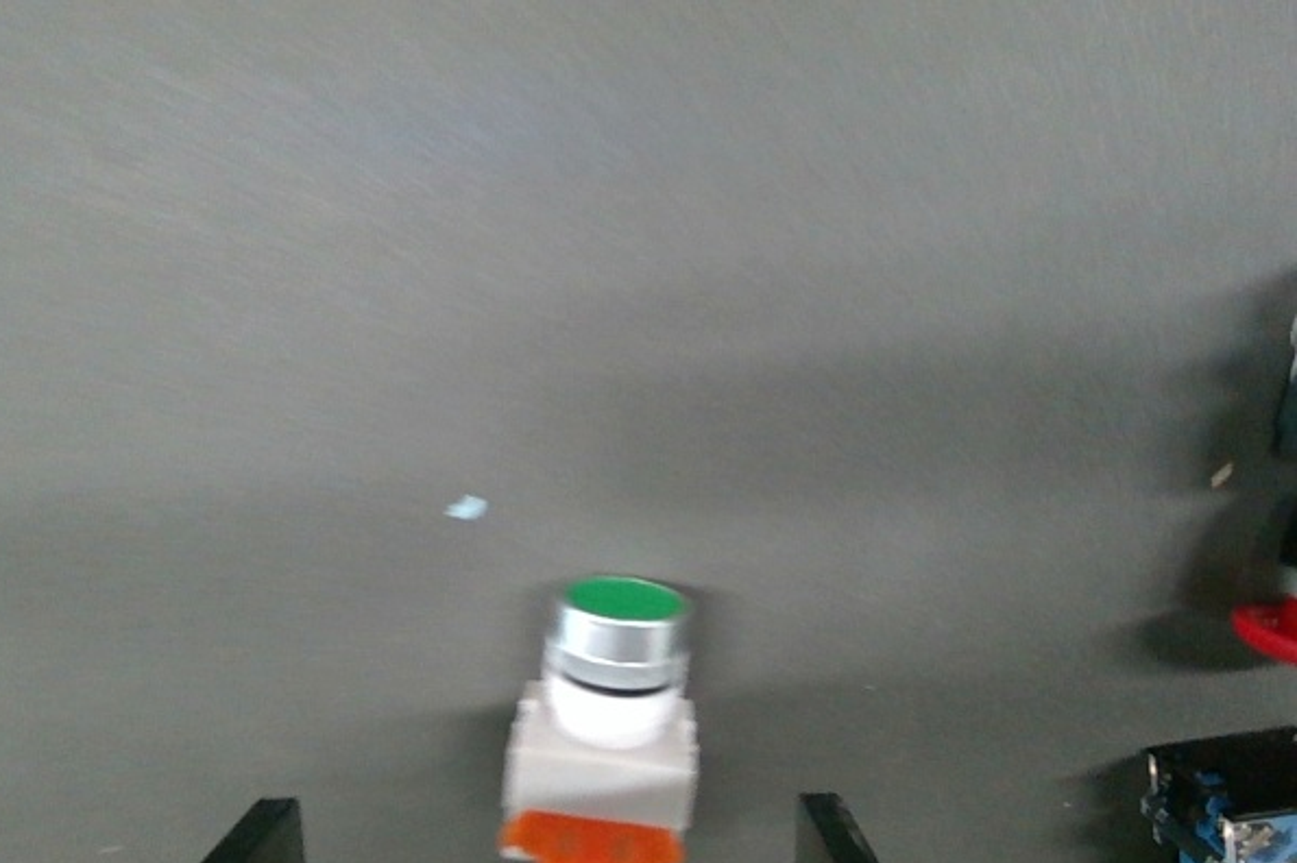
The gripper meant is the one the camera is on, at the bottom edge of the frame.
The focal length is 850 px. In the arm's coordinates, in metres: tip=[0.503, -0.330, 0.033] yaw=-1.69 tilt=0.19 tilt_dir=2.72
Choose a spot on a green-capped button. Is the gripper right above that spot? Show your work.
Green-capped button: pixel (607, 731)
Where the gripper would land: (559, 819)
Error right in the image ≈ 0.011 m
Error up in the image ≈ 0.019 m
Image right, in the arm's axes = (cos(yaw), sin(yaw)) = (cos(-1.69), sin(-1.69)) = (-0.119, -0.993)
Image up, in the arm's axes = (-sin(yaw), cos(yaw)) = (0.993, -0.119)
Move = error right × image right + error up × image up = 0.011 × (-0.119, -0.993) + 0.019 × (0.993, -0.119) = (0.018, -0.013) m
Goal = tip + move = (0.503, -0.330) + (0.018, -0.013) = (0.521, -0.343) m
Length of the move = √(0.018² + (-0.013)²) = 0.022 m
Lined up (within 0.02 m)? 0.022 ≥ 0.02, so no
